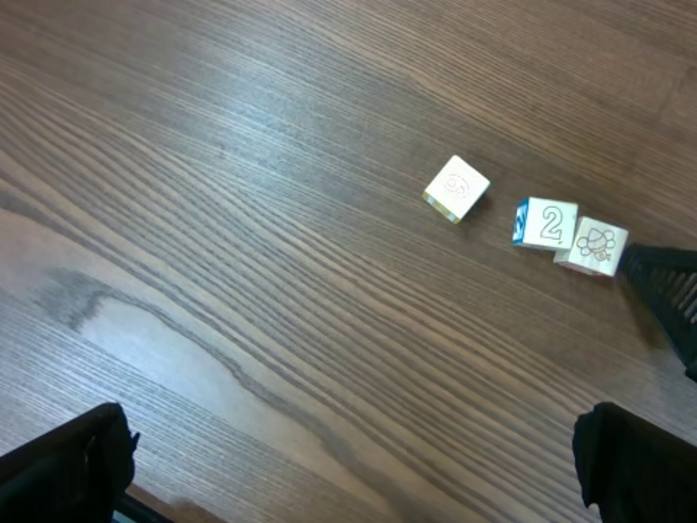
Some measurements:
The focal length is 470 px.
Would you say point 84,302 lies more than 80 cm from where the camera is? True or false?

false

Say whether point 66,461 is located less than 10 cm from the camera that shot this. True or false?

true

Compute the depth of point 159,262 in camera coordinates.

34.5 cm

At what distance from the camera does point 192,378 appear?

34.0 cm

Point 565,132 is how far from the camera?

31.8 cm

